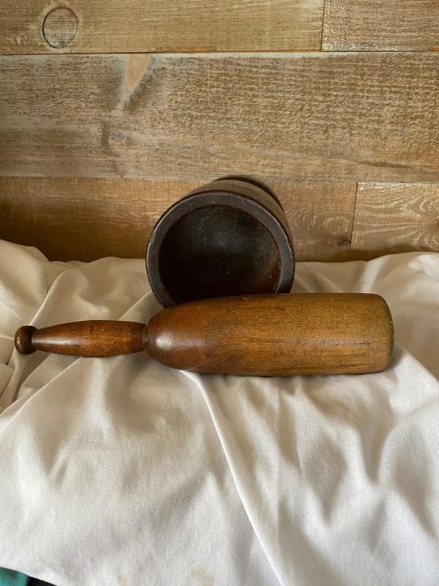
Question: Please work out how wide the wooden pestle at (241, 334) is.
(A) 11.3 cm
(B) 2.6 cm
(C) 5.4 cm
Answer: (C) 5.4 cm

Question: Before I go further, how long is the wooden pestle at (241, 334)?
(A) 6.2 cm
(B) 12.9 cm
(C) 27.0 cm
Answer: (C) 27.0 cm

